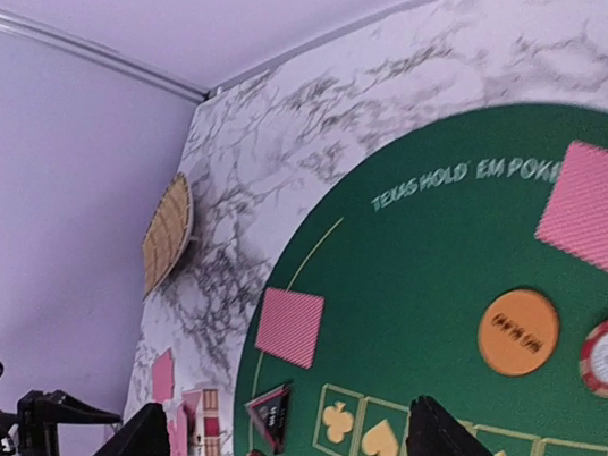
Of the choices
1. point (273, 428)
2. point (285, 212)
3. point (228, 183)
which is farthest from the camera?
point (228, 183)

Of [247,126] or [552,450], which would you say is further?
[247,126]

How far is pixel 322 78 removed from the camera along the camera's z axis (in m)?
0.425

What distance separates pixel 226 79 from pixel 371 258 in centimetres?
50.2

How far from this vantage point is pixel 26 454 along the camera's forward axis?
8.78 inches

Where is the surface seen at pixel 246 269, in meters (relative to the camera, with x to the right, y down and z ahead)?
(-0.066, 0.048, 0.448)

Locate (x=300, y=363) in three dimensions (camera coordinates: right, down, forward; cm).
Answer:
(-0.3, 12.1, 33.5)

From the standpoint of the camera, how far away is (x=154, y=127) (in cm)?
72.6

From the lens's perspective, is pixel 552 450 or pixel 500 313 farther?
pixel 500 313

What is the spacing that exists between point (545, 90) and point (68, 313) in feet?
2.625

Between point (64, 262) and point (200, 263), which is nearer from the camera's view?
point (200, 263)

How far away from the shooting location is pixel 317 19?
43.9 centimetres

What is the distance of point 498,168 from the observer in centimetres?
23.6

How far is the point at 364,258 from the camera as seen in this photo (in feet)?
1.019

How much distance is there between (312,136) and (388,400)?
27.5 centimetres

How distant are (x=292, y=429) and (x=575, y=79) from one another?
355 millimetres

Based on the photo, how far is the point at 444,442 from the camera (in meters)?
0.074

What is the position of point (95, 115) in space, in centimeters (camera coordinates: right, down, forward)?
(-39.6, -21.7, 65.3)

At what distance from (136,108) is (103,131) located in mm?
81

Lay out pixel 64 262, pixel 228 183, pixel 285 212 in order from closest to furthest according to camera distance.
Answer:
1. pixel 285 212
2. pixel 228 183
3. pixel 64 262

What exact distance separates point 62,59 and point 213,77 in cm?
30.4

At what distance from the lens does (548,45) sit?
220mm

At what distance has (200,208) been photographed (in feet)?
1.968
